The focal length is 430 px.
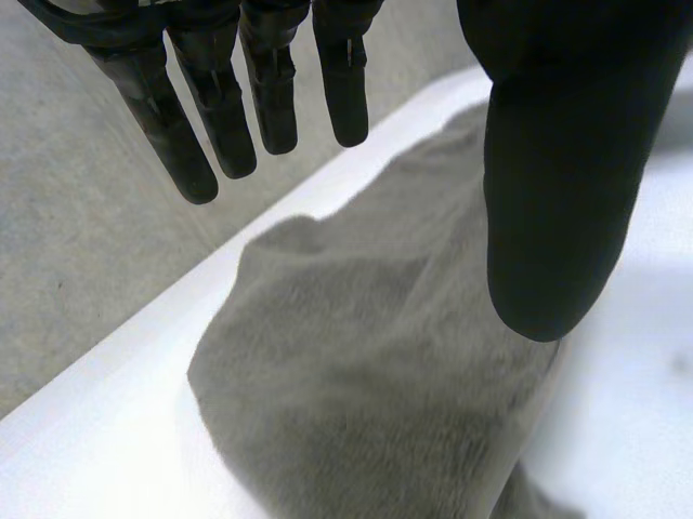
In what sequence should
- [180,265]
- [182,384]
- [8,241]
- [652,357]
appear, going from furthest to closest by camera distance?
[180,265] > [8,241] > [182,384] > [652,357]

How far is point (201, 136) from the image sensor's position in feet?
2.305

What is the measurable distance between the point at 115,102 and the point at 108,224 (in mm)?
181

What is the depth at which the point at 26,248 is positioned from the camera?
575mm

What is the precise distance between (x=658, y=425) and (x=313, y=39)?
828 millimetres

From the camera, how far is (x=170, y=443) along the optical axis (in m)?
0.333

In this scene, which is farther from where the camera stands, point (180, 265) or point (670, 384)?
point (180, 265)

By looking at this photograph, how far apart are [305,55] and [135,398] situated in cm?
66.6

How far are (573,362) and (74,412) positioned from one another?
1.654 feet

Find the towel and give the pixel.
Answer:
(379, 369)

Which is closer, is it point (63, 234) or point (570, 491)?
point (570, 491)

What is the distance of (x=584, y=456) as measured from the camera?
0.603 ft

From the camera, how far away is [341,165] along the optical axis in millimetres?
774

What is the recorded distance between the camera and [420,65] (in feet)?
3.206

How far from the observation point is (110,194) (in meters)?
0.630

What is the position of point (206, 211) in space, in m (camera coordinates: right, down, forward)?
(-0.238, -0.087, 0.716)

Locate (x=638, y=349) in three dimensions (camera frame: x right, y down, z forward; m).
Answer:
(0.146, 0.044, 0.211)

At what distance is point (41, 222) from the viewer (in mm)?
583
